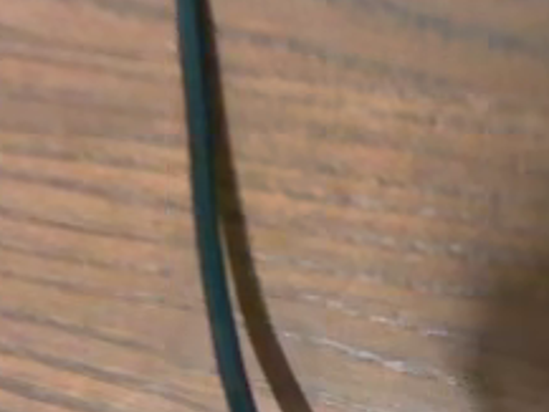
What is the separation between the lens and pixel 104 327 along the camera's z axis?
170 mm

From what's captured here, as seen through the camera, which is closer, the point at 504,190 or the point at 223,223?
the point at 504,190

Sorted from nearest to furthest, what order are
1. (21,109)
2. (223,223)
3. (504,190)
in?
(504,190) → (223,223) → (21,109)

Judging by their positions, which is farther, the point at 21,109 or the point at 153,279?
the point at 21,109

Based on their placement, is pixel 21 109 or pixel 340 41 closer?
pixel 340 41

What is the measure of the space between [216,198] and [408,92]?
0.041 m

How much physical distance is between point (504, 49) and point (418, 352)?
2.27 inches

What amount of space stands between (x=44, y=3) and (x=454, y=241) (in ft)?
0.340

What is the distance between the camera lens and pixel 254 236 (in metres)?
0.161

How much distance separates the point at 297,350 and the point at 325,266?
0.63 inches

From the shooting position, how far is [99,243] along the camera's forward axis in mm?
175

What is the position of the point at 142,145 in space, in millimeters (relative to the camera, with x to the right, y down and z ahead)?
(-25, -12, 175)

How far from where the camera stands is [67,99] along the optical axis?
0.185 m

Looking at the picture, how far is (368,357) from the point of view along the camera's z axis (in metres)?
0.147

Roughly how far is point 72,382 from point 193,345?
26 mm

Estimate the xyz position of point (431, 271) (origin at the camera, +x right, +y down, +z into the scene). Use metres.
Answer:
(0.028, 0.012, 0.145)

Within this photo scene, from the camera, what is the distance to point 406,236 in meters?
0.149

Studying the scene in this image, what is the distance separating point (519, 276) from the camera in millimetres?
138

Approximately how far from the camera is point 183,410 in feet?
0.524

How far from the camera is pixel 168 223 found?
16.9 cm

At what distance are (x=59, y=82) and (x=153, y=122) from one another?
0.080 ft

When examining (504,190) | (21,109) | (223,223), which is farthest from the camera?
(21,109)

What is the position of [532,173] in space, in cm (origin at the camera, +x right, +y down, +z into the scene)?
(4.5, -0.6, 14.1)
